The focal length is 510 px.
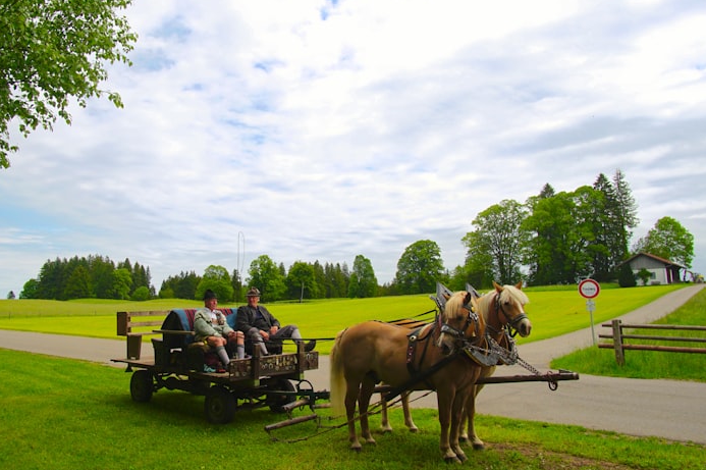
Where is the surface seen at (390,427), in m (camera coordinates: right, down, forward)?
(0.54, 2.94, 7.91)

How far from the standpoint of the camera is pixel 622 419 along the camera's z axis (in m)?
8.84

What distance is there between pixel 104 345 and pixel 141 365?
16.5 m

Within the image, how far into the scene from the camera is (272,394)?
883 centimetres

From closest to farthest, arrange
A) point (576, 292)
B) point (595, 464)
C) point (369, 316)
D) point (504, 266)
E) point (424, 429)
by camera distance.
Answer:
point (595, 464) → point (424, 429) → point (369, 316) → point (576, 292) → point (504, 266)

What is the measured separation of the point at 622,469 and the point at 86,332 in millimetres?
33359

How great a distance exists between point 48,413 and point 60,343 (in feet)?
60.4

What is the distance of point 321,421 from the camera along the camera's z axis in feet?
27.7

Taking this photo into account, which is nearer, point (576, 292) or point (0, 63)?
point (0, 63)

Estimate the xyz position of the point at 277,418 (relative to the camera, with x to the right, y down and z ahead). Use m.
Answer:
(-1.33, 3.17, 8.74)

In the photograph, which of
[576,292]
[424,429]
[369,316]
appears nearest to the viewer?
[424,429]

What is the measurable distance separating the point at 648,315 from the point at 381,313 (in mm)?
19587

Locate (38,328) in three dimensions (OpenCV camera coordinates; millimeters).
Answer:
(-24567, 7343, 37282)

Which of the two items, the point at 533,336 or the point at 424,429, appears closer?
the point at 424,429

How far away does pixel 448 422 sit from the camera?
6.30 metres

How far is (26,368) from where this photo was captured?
1436cm

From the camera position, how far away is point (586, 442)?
7.08 metres

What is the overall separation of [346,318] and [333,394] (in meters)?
34.9

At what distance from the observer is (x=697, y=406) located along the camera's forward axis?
390 inches

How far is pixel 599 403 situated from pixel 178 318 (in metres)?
7.99

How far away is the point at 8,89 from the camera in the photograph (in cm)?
680

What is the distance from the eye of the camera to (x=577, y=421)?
8.72 m

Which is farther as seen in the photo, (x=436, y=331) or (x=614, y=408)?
(x=614, y=408)
